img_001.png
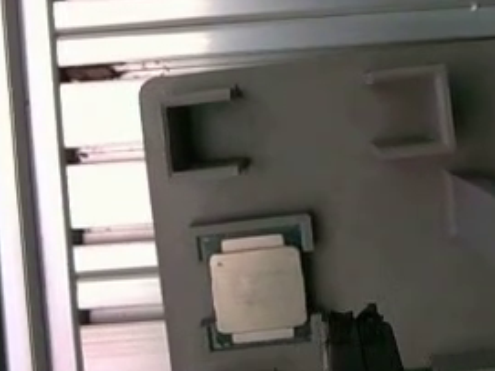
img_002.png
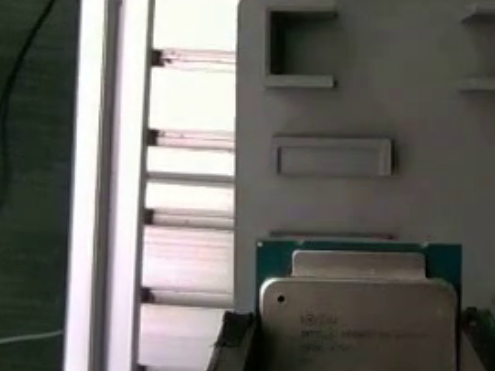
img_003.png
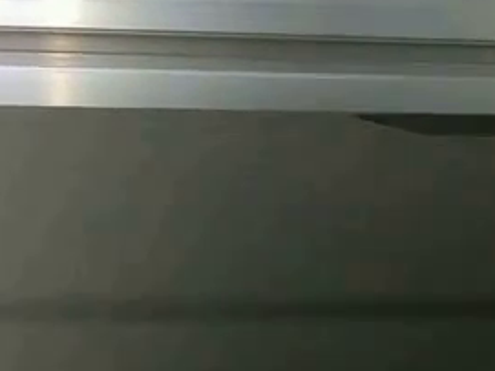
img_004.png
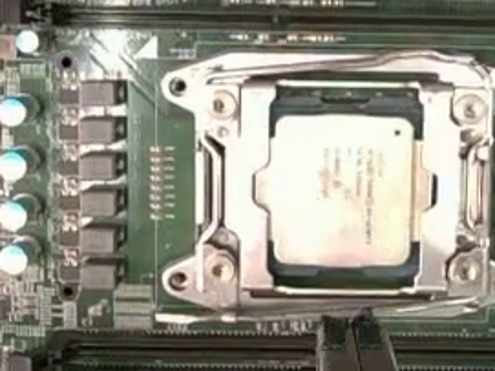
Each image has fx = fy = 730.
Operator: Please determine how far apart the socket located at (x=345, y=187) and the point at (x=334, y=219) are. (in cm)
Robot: 1.0 cm
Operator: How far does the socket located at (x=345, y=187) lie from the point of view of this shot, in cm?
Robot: 20.3 cm
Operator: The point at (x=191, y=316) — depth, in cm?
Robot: 22.1 cm
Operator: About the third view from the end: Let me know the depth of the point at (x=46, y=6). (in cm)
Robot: 121.0 cm
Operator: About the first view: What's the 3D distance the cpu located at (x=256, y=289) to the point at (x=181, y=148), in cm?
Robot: 7.4 cm
